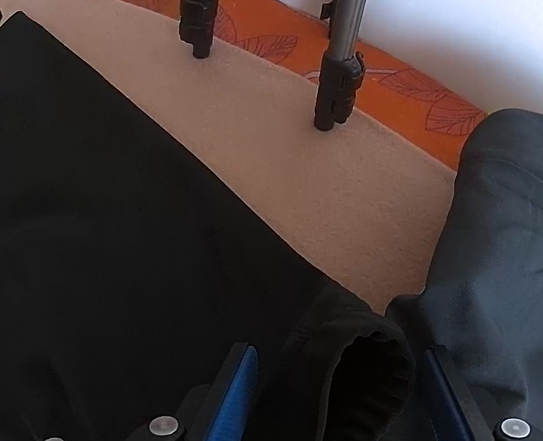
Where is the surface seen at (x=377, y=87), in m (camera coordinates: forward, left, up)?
(0.260, -0.072, 0.094)

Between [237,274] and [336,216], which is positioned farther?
[336,216]

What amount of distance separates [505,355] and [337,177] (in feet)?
0.466

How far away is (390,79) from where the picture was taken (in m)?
0.267

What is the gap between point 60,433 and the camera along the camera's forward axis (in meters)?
0.128

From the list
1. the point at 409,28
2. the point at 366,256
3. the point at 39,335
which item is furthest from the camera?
the point at 409,28

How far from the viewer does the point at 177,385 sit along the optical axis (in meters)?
0.143

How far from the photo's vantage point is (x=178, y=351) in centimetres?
15.2

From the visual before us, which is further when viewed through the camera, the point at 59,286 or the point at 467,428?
the point at 59,286

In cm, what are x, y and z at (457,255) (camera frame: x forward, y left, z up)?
(11.3, -5.8, -1.1)

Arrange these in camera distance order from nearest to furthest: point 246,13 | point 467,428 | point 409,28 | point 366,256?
1. point 467,428
2. point 366,256
3. point 409,28
4. point 246,13

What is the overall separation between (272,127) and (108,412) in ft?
0.572

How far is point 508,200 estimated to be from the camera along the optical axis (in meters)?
0.125

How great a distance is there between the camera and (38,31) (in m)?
0.277

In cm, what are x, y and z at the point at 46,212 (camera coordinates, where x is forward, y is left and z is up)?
(18.5, 11.9, 0.6)

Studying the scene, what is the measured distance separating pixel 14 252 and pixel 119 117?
99 millimetres

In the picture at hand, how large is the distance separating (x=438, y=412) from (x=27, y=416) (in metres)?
0.159

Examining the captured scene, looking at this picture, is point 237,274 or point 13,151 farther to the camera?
point 13,151

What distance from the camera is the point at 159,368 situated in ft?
0.484

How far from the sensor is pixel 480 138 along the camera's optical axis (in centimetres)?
15.3

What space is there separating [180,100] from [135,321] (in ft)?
0.468

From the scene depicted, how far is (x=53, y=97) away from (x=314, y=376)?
0.803 ft

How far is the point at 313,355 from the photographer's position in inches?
3.78
